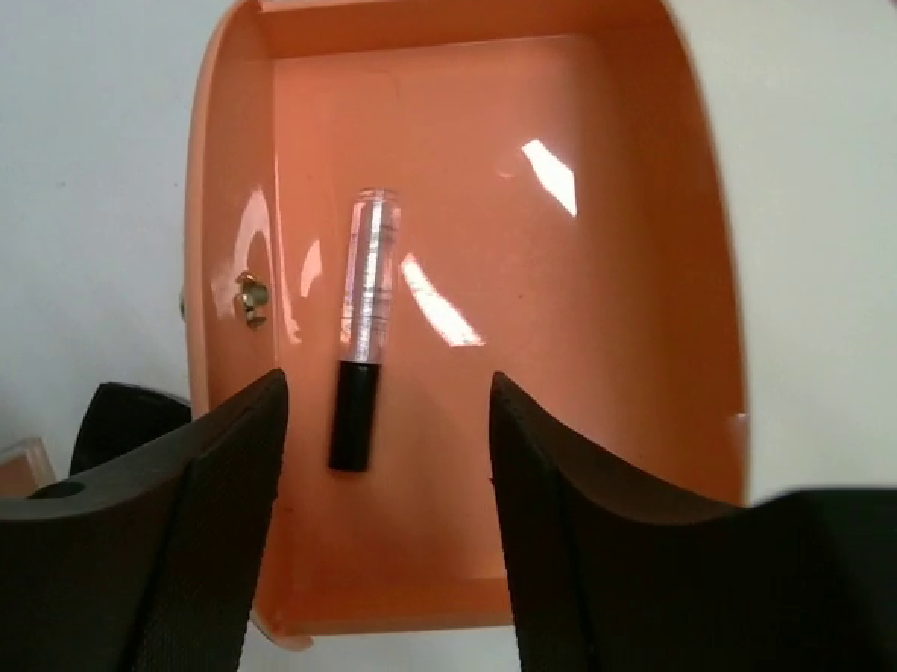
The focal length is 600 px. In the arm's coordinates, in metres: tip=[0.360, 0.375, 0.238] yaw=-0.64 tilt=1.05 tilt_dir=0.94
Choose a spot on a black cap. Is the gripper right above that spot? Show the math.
Black cap: at (354, 417)
Spot straight below the gripper: (393, 389)
Offset right in the image ≈ -0.012 m
Offset up in the image ≈ -0.009 m
Image right, in the arm's axes = (cos(yaw), sin(yaw)) = (cos(-0.64), sin(-0.64)) = (0.802, -0.597)
Image up, in the arm's axes = (-sin(yaw), cos(yaw)) = (0.597, 0.802)
Move = offset right × image right + offset up × image up = -0.012 × (0.802, -0.597) + (-0.009) × (0.597, 0.802) = (-0.015, 0.000) m
Goal = tip + move = (0.360, 0.375) + (-0.015, 0.000) = (0.345, 0.375) m
Length of the move = √((-0.015)² + 0.000²) = 0.015 m
Lined up (within 0.02 m)? 0.015 < 0.02, so yes
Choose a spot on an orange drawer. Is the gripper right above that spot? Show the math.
Orange drawer: at (427, 126)
Spot straight below the gripper: (393, 389)
Offset right in the image ≈ 0.010 m
Offset up in the image ≈ 0.089 m
Image right, in the arm's axes = (cos(yaw), sin(yaw)) = (cos(-0.64), sin(-0.64)) = (0.802, -0.597)
Image up, in the arm's axes = (-sin(yaw), cos(yaw)) = (0.597, 0.802)
Move = offset right × image right + offset up × image up = 0.010 × (0.802, -0.597) + 0.089 × (0.597, 0.802) = (0.061, 0.065) m
Goal = tip + move = (0.360, 0.375) + (0.061, 0.065) = (0.421, 0.440) m
Length of the move = √(0.061² + 0.065²) = 0.089 m
Lined up (within 0.02 m)? 0.089 ≥ 0.02, so no
